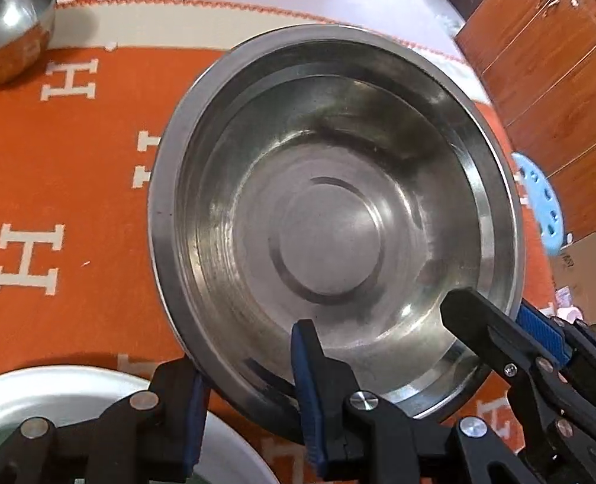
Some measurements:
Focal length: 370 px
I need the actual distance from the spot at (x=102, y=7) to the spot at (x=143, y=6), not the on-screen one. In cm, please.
Close to 4.1 centimetres.
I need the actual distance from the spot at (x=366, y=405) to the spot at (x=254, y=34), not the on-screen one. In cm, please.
Close to 32.4 centimetres.
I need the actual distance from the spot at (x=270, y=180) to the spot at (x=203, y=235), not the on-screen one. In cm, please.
Close to 4.4 centimetres.
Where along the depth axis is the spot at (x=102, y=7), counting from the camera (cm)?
I'd estimate 25.9 centimetres.
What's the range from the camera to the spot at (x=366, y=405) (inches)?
3.1 inches from the camera.
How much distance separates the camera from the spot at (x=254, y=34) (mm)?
Close to 300 millimetres.
